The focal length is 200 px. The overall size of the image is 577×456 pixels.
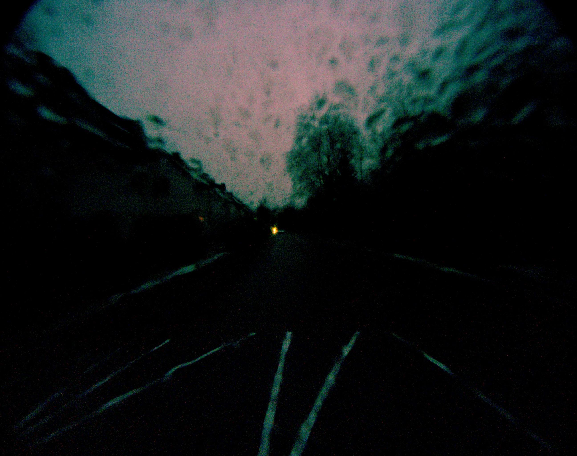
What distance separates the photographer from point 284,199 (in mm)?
36828

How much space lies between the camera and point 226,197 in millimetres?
23585

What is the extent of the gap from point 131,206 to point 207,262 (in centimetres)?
409

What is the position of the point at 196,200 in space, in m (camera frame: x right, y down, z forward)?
(-7.08, -2.27, 15.30)

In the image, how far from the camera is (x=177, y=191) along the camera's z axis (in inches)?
590

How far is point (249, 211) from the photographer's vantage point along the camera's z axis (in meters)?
36.1

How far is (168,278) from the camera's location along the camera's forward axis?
20.7ft

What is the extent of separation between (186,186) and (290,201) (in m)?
23.3

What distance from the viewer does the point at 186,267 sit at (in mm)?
7921

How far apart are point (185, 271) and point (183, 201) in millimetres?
9519

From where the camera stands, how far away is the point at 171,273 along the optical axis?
276 inches

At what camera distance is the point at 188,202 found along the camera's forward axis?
49.4 feet

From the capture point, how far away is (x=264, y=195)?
51330 mm

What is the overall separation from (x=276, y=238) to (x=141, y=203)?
2149 cm

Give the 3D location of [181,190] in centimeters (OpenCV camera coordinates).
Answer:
(-801, -290, 1500)

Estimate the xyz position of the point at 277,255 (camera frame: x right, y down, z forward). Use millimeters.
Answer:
(-735, 1543, 12309)

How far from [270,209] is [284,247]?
1393 inches
